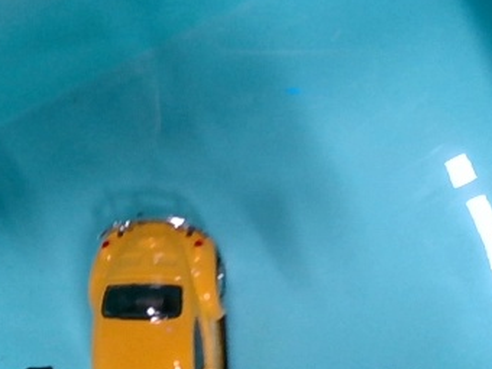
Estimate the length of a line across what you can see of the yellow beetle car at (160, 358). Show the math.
Physical span ≈ 4.8 cm
Edges: (91, 363), (225, 355)
Span in the image = √((225 - 91)² + (363 - 355)²) = 134 px
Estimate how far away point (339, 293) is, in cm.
21.1
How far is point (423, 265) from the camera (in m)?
0.207
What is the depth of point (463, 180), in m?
0.200
